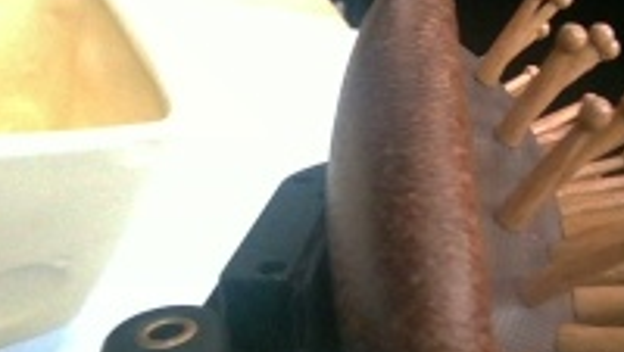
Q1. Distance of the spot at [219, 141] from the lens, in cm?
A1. 37.5 centimeters

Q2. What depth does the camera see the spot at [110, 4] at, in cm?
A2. 22.8 centimeters

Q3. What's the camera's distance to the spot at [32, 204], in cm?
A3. 19.1 centimeters

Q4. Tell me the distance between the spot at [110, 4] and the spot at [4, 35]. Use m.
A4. 0.038 meters

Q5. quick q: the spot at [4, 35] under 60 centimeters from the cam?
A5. yes

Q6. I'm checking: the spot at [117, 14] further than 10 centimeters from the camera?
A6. yes

